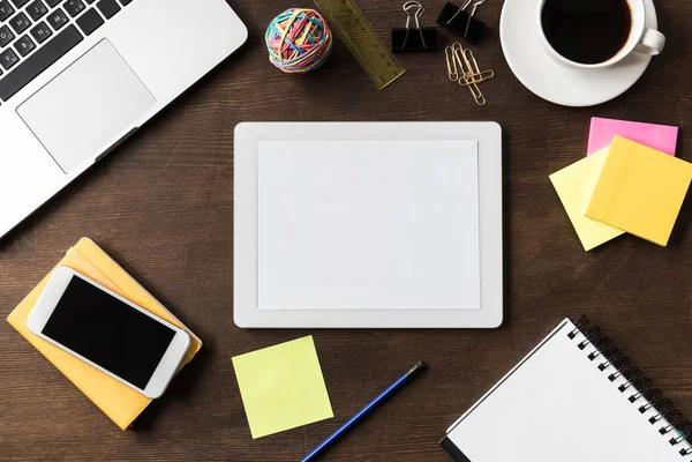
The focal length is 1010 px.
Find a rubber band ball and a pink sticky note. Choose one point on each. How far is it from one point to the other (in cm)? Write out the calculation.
Rubber band ball: pixel (299, 41), depth ≈ 86.9 cm
Pink sticky note: pixel (631, 133), depth ≈ 90.2 cm
Difference in the image plane ≈ 30.5 cm
Depth difference = 90.2 − 86.9 = 3.3 cm
Distance = √(difference in the image plane² + depth difference²) = √(30.5² + 3.3²) = 30.7 cm
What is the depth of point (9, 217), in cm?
89.8
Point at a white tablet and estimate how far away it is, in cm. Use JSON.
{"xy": [367, 224], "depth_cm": 90.9}
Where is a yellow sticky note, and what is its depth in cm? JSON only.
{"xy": [283, 387], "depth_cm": 91.4}
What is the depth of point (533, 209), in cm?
91.4
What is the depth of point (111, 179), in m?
0.921
